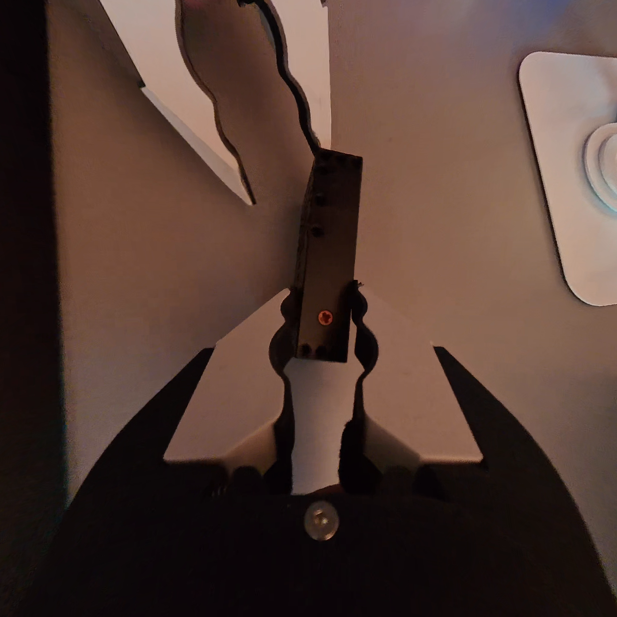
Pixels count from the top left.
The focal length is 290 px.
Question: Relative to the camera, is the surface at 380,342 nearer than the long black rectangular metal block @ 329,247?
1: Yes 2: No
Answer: 1

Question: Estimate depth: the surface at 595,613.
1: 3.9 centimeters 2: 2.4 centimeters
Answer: 1

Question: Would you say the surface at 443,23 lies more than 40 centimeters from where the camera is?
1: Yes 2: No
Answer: 2

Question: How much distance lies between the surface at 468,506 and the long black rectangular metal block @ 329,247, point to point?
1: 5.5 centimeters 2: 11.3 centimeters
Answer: 2

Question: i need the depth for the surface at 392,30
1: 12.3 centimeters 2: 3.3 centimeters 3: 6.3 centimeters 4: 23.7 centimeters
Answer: 4

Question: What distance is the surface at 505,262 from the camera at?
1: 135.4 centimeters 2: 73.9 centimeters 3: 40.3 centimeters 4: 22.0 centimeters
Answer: 4

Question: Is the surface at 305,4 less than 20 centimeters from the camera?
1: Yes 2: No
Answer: 1

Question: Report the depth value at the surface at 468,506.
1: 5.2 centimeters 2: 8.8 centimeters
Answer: 1

